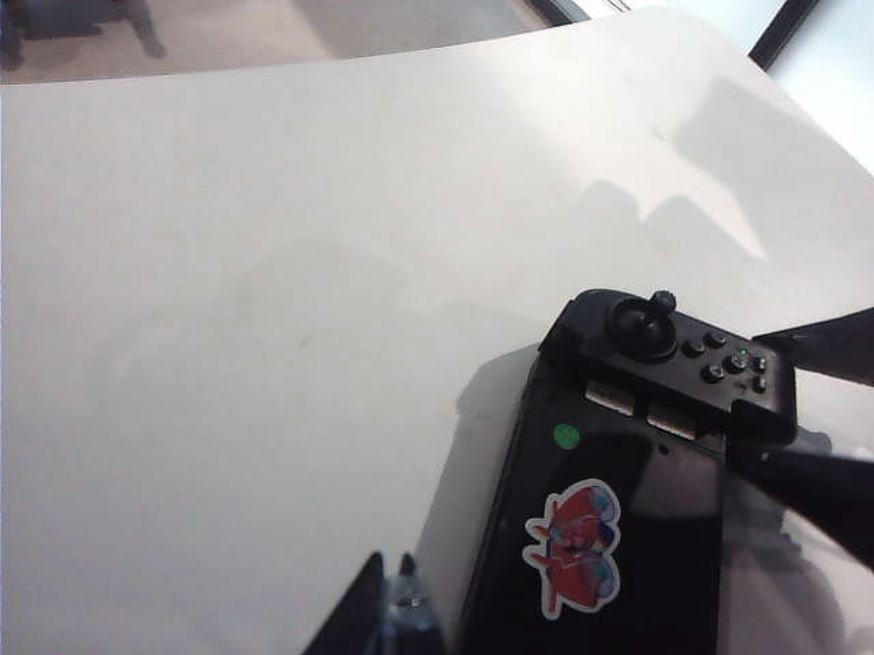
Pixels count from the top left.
how far to the reddish sticker from the fingertips Answer: Around 13.3 cm to the reddish sticker.
